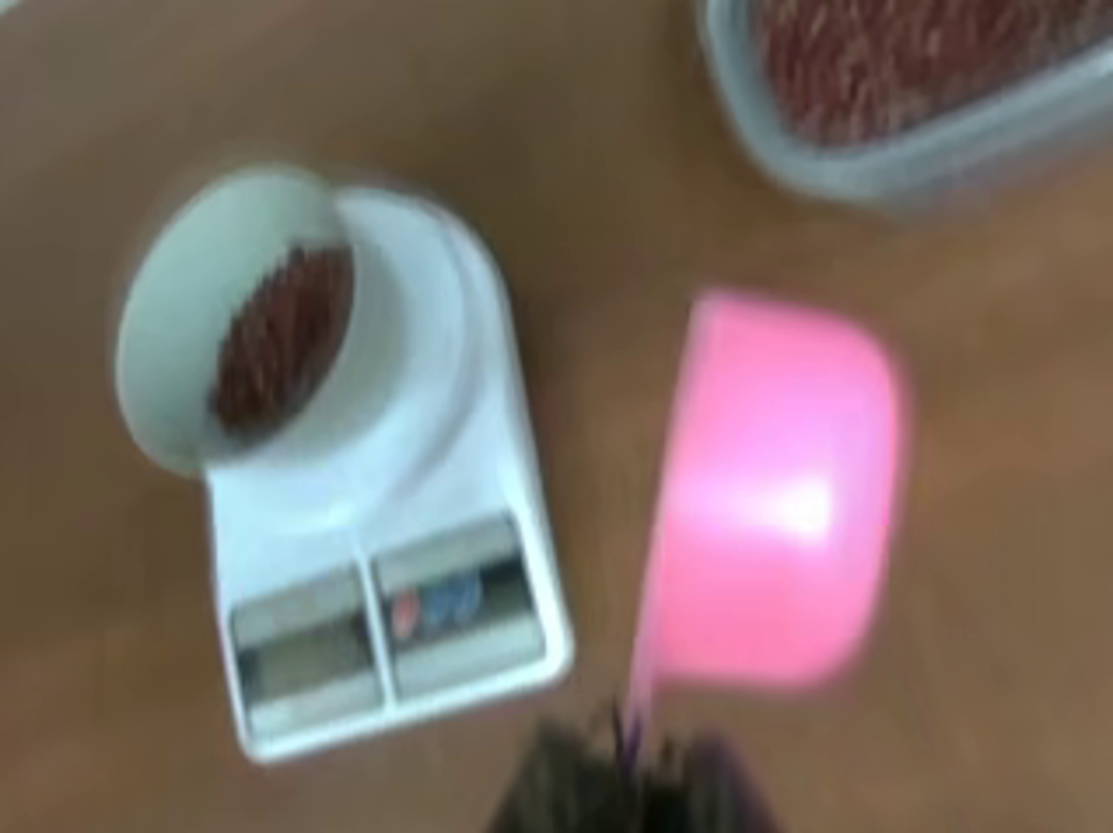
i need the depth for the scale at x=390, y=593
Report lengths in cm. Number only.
43.1
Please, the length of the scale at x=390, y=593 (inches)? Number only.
8.6
